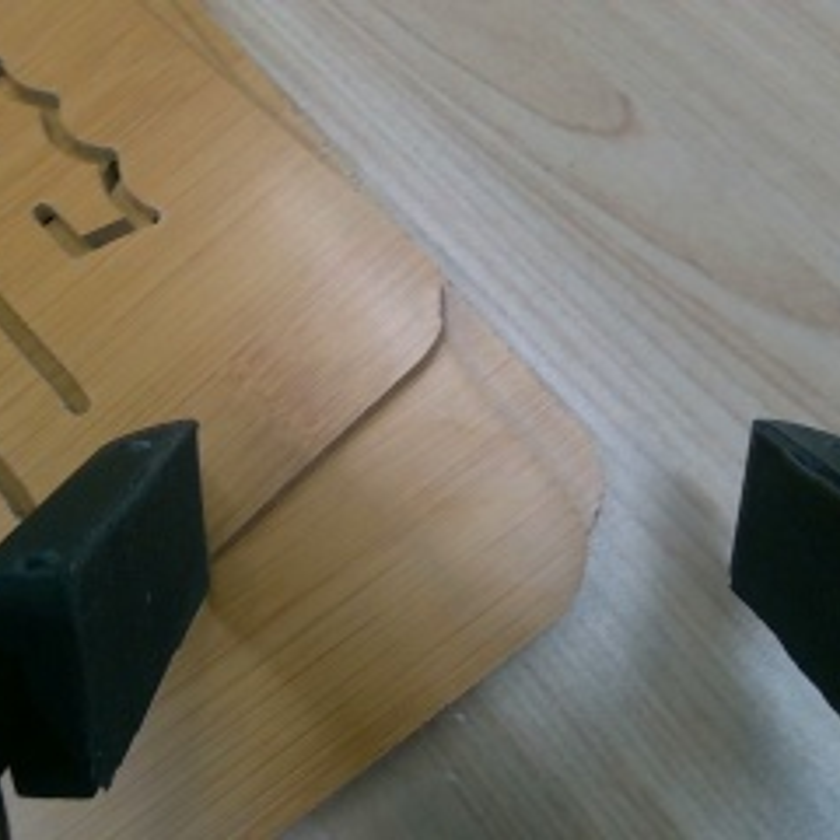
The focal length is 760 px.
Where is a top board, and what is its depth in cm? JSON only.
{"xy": [15, 264], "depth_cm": 10.5}
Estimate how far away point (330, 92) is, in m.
0.139
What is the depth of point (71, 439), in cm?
9.7
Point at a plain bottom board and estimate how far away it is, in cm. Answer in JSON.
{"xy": [439, 540], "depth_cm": 10.6}
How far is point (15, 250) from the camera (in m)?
0.106
